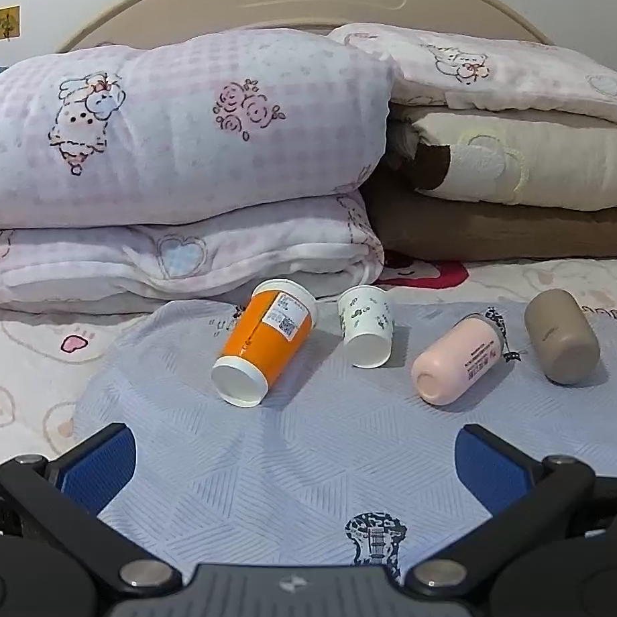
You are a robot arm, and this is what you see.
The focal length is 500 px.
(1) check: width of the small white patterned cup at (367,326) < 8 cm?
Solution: Yep.
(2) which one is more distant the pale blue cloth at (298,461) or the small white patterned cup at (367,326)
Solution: The small white patterned cup sits farther back.
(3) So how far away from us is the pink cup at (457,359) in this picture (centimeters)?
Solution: Roughly 49.7 cm from the viewpoint.
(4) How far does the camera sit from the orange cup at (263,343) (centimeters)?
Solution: The depth is 52.0 cm.
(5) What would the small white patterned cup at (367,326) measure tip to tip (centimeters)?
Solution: Maybe 10.2 cm.
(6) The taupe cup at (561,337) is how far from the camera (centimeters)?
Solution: 50.9 cm.
